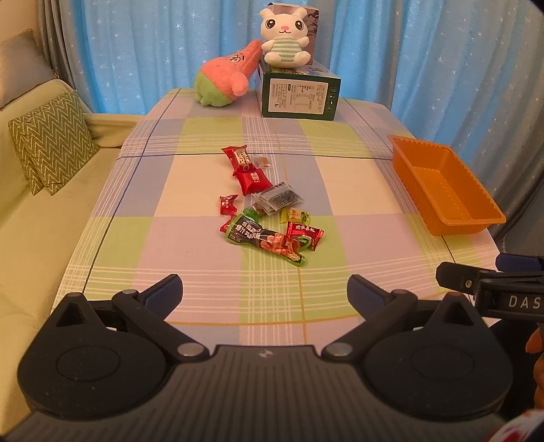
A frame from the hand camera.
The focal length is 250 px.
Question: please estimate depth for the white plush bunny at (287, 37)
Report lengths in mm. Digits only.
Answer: 523

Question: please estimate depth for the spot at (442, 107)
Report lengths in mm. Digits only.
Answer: 773

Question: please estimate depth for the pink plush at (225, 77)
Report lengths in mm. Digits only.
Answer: 604

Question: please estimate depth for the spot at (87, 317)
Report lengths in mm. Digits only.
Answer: 66

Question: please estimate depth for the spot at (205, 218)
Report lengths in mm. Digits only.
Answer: 389

